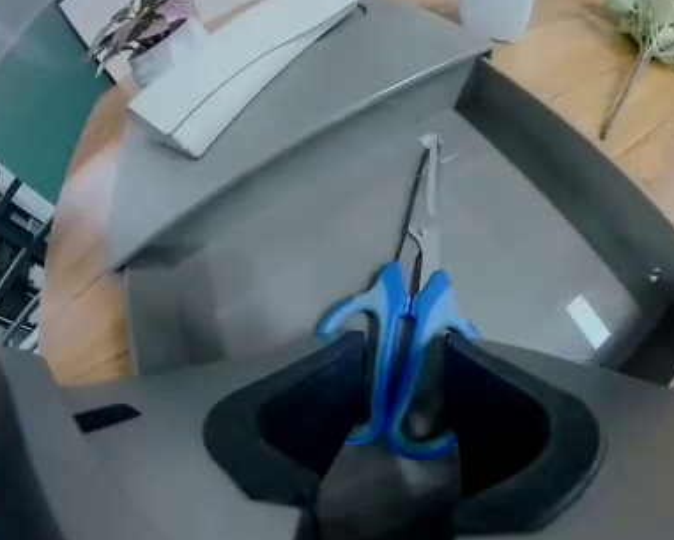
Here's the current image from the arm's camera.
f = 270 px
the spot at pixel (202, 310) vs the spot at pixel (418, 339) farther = spot at pixel (202, 310)
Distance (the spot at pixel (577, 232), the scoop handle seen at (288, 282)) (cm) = not found
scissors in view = Y
